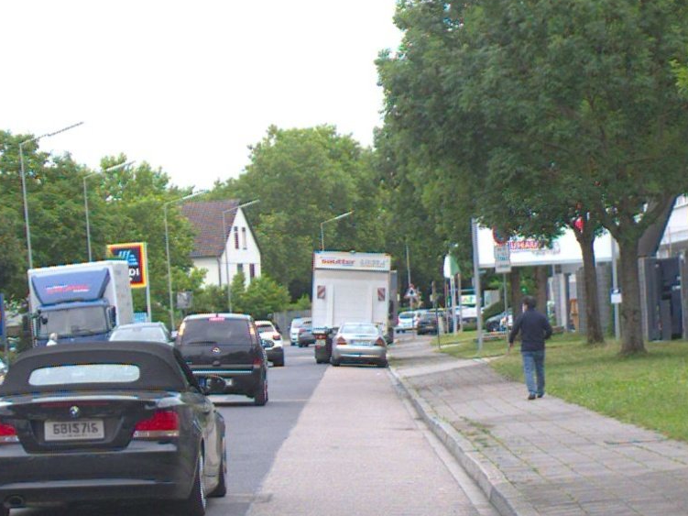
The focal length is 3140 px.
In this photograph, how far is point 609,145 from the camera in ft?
203

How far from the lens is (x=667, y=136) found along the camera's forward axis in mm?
62086

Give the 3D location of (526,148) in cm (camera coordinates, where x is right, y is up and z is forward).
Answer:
(364, 218, 6288)

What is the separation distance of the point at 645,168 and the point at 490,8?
4583 millimetres

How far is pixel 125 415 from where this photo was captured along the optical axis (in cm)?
2247

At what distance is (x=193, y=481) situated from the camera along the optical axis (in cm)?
2271

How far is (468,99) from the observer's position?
63605mm

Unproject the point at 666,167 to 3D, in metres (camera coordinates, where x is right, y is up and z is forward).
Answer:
(6.44, 1.79, 63.00)

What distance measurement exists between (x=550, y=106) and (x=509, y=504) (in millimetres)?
36983

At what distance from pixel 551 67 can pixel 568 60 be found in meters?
3.44

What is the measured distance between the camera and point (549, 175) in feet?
206

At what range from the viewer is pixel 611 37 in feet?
203

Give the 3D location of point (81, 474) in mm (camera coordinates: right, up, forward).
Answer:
(-1885, -1546, 22543)

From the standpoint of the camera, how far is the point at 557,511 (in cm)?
2185

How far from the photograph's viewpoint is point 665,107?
6190 centimetres
